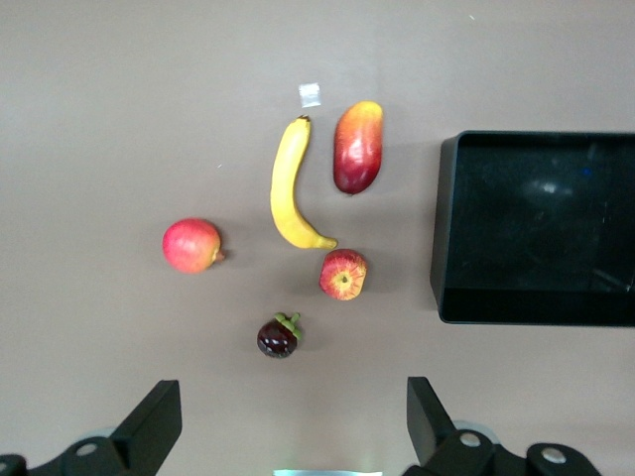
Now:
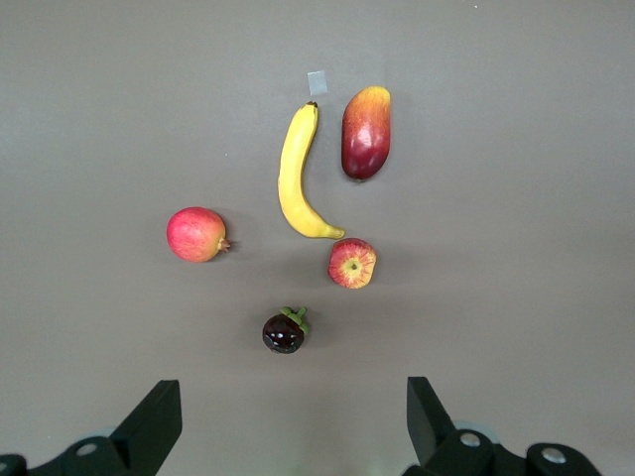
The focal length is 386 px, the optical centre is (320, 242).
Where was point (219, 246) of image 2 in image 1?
[214, 257]
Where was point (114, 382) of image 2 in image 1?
[116, 381]
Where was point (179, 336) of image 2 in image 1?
[177, 339]
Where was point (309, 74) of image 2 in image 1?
[301, 87]
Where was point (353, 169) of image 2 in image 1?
[345, 184]
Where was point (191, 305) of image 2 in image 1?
[188, 311]
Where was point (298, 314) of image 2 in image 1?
[291, 321]
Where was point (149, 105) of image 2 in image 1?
[141, 116]
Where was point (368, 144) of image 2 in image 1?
[359, 161]
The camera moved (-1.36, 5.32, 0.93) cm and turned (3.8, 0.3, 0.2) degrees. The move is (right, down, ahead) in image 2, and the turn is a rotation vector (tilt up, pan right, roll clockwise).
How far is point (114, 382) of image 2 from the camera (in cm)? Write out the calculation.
Match in image 1: (116, 381)
Lens distortion: small
Corrected for the turn = (116, 381) rotated by (-3.8, -0.3, -0.2) degrees = (108, 412)
Parallax in y = 412 − 382 = 30 px
Pixels from centre = 412 − 242 = 170 px
Depth = (focal length × move down − pixels from centre × move ahead) / parallax = (386 × 5.32 − 170 × 0.93) / 30 = (2053.52 − 158.1) / 30 = 1895.42 / 30 = 63.2 cm
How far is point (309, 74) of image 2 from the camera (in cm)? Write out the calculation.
Match in image 1: (301, 87)
Lens distortion: small
Corrected for the turn = (301, 87) rotated by (-3.8, -0.3, -0.2) degrees = (299, 116)
Parallax in y = 116 − 74 = 42 px
Pixels from centre = 116 − 242 = -126 px
Depth = (focal length × move down − pixels from centre × move ahead) / parallax = (386 × 5.32 − (-126) × 0.93) / 42 = (2053.52 − (-117.18)) / 42 = 2170.7 / 42 = 51.7 cm
